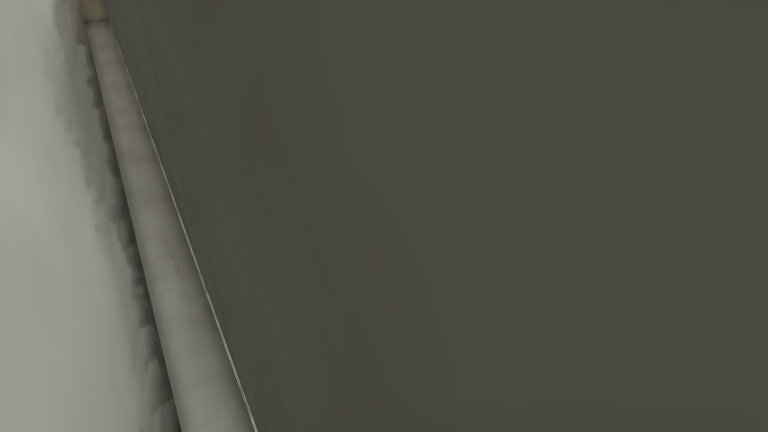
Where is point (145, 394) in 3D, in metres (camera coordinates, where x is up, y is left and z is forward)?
(-0.220, 0.294, 0.695)

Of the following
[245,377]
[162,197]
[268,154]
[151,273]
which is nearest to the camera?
[268,154]

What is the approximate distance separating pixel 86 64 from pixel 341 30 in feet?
6.445

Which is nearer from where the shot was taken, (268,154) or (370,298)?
(370,298)

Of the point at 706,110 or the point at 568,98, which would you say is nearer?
the point at 706,110

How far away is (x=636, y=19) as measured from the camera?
104 millimetres

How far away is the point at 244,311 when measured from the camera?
0.838 metres

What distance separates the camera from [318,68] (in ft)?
0.876

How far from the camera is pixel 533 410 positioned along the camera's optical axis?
171mm

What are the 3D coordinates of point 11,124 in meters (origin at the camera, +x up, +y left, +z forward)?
(0.056, 0.226, 0.343)

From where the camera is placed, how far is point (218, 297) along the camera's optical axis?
1247 millimetres

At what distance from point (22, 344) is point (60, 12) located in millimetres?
1229

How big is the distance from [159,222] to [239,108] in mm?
1628

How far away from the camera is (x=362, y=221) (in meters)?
0.267

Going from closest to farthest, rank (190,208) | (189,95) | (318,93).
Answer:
(318,93) < (189,95) < (190,208)

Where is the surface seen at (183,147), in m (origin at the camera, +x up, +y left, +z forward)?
(0.129, 0.378, 1.064)

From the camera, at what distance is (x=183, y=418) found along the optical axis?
1.320 m

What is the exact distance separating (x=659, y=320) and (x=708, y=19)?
2.34 inches

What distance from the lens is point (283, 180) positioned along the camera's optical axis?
39.2cm

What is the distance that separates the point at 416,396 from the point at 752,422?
173 mm

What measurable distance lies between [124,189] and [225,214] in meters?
1.585

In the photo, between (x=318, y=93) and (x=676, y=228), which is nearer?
(x=676, y=228)

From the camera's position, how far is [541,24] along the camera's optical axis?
0.413ft
